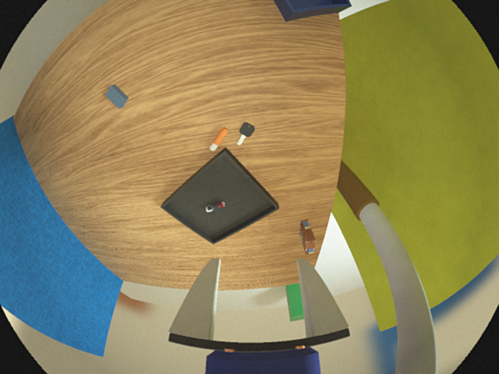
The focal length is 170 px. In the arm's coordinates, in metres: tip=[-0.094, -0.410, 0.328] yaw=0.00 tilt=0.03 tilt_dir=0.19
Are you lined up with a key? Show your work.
Key: at (246, 131)
Going straight down, the gripper lands at: (249, 138)
Gap right in the image ≈ -0.006 m
Gap up in the image ≈ 0.014 m
Image right, in the arm's axes = (cos(yaw), sin(yaw)) = (cos(0.00), sin(0.00)) = (1.000, 0.000)
Image up, in the arm's axes = (-sin(yaw), cos(yaw)) = (0.000, 1.000)
Move = gap right · image right + gap up · image up = -0.006 · (1.000, 0.000) + 0.014 · (0.000, 1.000) = (-0.006, 0.014) m
Target = tip + move = (-0.094, -0.410) + (-0.006, 0.014) = (-0.100, -0.396) m
Length of the move = √((-0.006)² + 0.014²) = 0.015 m
Lined up (within 0.02 m)? 0.015 < 0.02, so yes
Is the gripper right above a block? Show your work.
Block: at (116, 96)
Going straight down, the gripper lands at: (249, 138)
Gap right in the image ≈ -0.274 m
Gap up in the image ≈ 0.116 m
Image right, in the arm's axes = (cos(yaw), sin(yaw)) = (cos(0.00), sin(0.00)) = (1.000, 0.000)
Image up, in the arm's axes = (-sin(yaw), cos(yaw)) = (0.000, 1.000)
Move = gap right · image right + gap up · image up = -0.274 · (1.000, 0.000) + 0.116 · (0.000, 1.000) = (-0.274, 0.116) m
Target = tip + move = (-0.094, -0.410) + (-0.274, 0.116) = (-0.368, -0.294) m
Length of the move = √((-0.274)² + 0.116²) = 0.298 m
Lined up (within 0.02 m)? 0.298 ≥ 0.02, so no
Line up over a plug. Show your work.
Plug: at (219, 138)
Going straight down, the gripper lands at: (249, 138)
Gap right in the image ≈ -0.059 m
Gap up in the image ≈ 0.002 m
Image right, in the arm's axes = (cos(yaw), sin(yaw)) = (cos(0.00), sin(0.00)) = (1.000, 0.000)
Image up, in the arm's axes = (-sin(yaw), cos(yaw)) = (0.000, 1.000)
Move = gap right · image right + gap up · image up = -0.059 · (1.000, 0.000) + 0.002 · (0.000, 1.000) = (-0.059, 0.002) m
Target = tip + move = (-0.094, -0.410) + (-0.059, 0.002) = (-0.153, -0.408) m
Length of the move = √((-0.059)² + 0.002²) = 0.059 m
Already lined up (within 0.02 m)? 0.059 ≥ 0.02, so no
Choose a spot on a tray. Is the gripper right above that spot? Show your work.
Tray: at (219, 190)
Going straight down, the gripper lands at: (249, 138)
Gap right in the image ≈ -0.068 m
Gap up in the image ≈ -0.127 m
Image right, in the arm's axes = (cos(yaw), sin(yaw)) = (cos(0.00), sin(0.00)) = (1.000, 0.000)
Image up, in the arm's axes = (-sin(yaw), cos(yaw)) = (0.000, 1.000)
Move = gap right · image right + gap up · image up = -0.068 · (1.000, 0.000) + (-0.127) · (0.000, 1.000) = (-0.068, -0.127) m
Target = tip + move = (-0.094, -0.410) + (-0.068, -0.127) = (-0.162, -0.537) m
Length of the move = √((-0.068)² + (-0.127)²) = 0.144 m
Lined up (within 0.02 m)? 0.144 ≥ 0.02, so no
